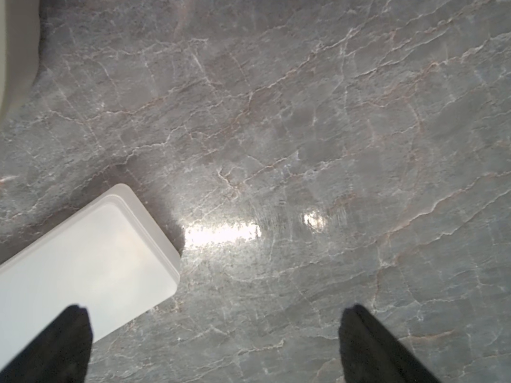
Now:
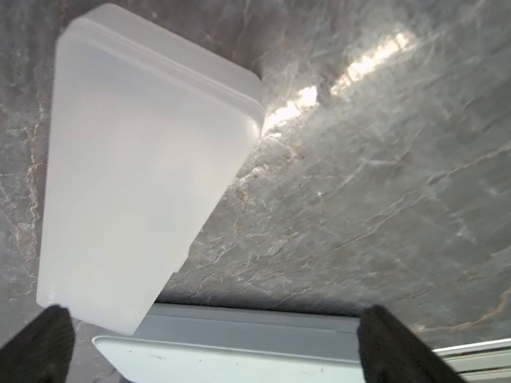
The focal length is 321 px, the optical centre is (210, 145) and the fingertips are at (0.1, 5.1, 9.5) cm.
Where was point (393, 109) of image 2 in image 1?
[235, 303]
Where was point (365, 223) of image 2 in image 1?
[196, 370]
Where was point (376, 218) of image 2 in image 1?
[204, 368]
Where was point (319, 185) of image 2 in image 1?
[181, 333]
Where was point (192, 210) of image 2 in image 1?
[107, 317]
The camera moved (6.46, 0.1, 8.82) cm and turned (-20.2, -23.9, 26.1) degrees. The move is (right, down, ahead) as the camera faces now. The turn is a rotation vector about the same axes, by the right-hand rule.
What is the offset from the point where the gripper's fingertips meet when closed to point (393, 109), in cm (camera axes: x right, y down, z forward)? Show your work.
In image 1: (235, 303)
Lens distortion: small, but non-square pixels can throw off triangulation
Estimated depth ≈ 11.9 cm
Right of the camera = (x − centre x) × depth ÷ focal length = (393 − 210) × 11.9 ÷ 321 = 6.8 cm
Down from the camera = (y − centre y) × depth ÷ focal length = (109 − 145) × 11.9 ÷ 321 = -1.3 cm
Offset = (right, down, depth) − fingertips = (6.8, -1.3, 11.9) − (0.1, 5.1, 9.5) = (6.7, -6.4, 2.4) cm
Between the fingers? no
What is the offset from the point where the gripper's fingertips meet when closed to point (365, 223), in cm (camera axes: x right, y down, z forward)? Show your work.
In image 1: (196, 370)
Lens distortion: small, but non-square pixels can throw off triangulation
Estimated depth ≈ 15.6 cm
Right of the camera ≈ 7.5 cm
Down from the camera ≈ 3.5 cm
Offset = (right, down, depth) − fingertips = (7.5, 3.5, 15.6) − (0.1, 5.1, 9.5) = (7.4, -1.6, 6.1) cm
Between the fingers? no
